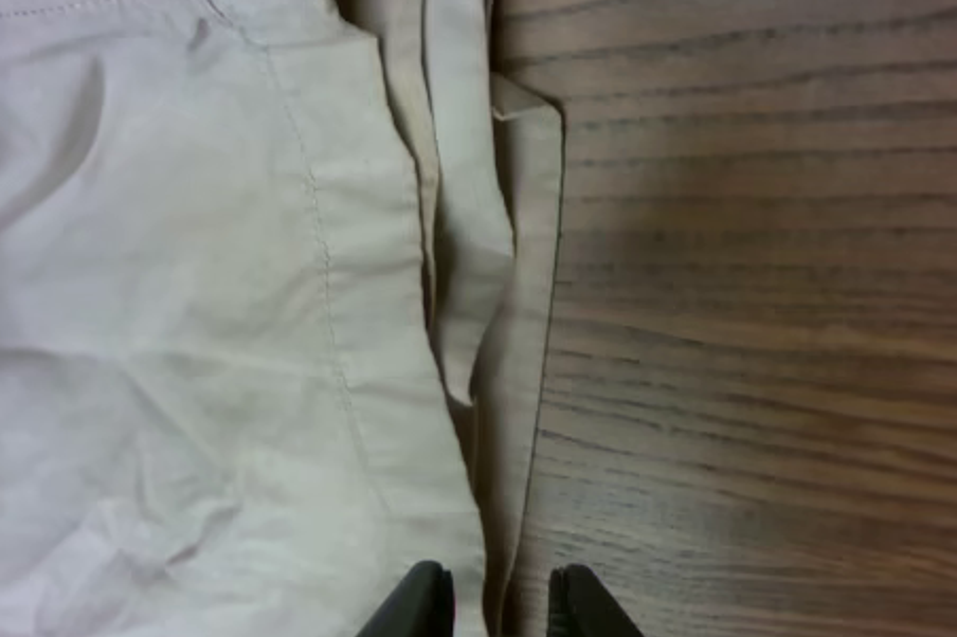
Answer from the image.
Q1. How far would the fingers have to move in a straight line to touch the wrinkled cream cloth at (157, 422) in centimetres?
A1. 18.2cm

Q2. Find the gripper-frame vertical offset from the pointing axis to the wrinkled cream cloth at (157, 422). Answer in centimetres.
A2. 4.9cm down

